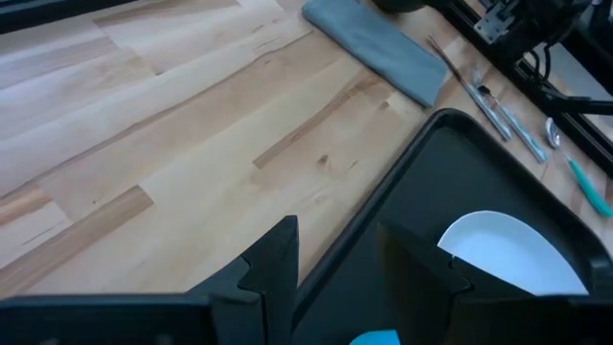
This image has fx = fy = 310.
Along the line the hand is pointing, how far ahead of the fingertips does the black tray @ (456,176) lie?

30.5 centimetres

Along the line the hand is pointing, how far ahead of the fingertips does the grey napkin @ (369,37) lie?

43.2 centimetres

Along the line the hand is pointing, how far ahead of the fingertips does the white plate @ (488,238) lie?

24.1 centimetres

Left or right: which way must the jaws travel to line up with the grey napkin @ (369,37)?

right

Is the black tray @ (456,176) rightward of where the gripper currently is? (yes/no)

yes

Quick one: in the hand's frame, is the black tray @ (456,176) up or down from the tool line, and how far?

9.2 centimetres down

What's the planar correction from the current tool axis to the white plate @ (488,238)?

21.5 centimetres right; 15.0 centimetres down

